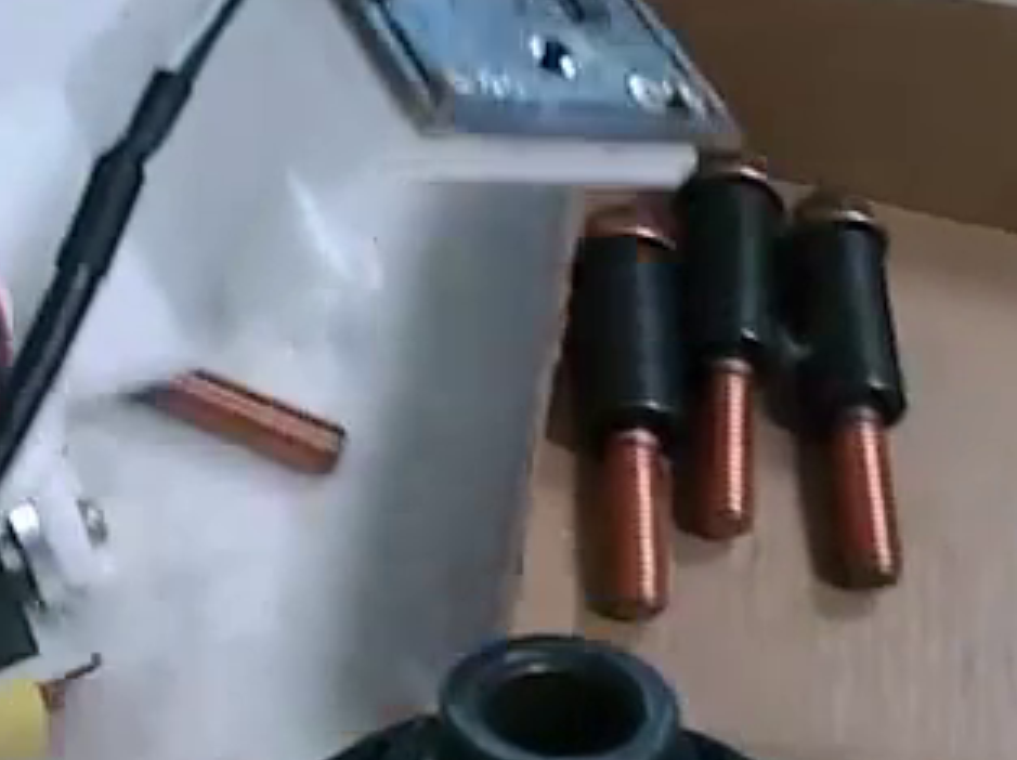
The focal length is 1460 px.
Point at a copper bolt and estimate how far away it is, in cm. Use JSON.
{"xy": [862, 485], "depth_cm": 24.8}
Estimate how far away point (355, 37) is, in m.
0.14
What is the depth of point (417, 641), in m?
0.23
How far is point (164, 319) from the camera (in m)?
0.15
